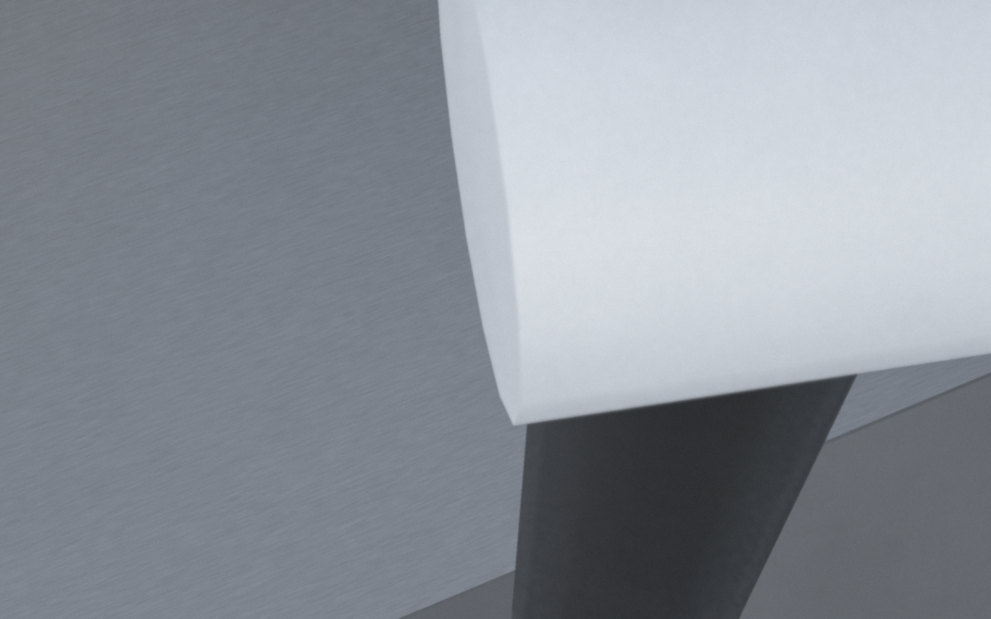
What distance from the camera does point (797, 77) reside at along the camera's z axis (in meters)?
0.173

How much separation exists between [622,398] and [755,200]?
3.0 centimetres

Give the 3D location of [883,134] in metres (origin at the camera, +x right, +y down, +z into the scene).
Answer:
(0.037, -0.017, 0.174)

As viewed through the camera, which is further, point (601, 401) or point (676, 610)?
point (676, 610)

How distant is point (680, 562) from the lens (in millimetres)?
272

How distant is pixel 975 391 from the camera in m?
0.672

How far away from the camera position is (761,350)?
186 millimetres

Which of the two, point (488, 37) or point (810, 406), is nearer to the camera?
point (488, 37)

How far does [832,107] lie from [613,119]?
0.070 feet

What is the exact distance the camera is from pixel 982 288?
0.184m

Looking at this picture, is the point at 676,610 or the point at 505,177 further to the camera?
the point at 676,610

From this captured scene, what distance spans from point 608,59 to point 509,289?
0.026 meters

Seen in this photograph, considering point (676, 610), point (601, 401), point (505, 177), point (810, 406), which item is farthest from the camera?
point (676, 610)

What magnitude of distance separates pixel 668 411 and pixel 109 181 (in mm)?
1573

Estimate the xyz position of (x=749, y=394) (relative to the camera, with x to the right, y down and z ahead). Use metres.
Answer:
(0.030, 0.010, 0.214)

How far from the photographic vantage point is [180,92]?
178.5cm

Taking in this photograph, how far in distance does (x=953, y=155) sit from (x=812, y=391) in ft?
0.170

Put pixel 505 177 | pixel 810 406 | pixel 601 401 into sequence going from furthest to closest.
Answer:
pixel 810 406
pixel 601 401
pixel 505 177

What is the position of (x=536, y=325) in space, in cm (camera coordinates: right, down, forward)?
(0.4, 0.2, 17.6)

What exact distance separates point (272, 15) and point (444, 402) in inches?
18.22

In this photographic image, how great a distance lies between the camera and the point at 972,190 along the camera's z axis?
0.580 feet

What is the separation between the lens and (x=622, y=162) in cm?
17.2

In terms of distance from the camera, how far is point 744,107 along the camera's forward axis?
173mm
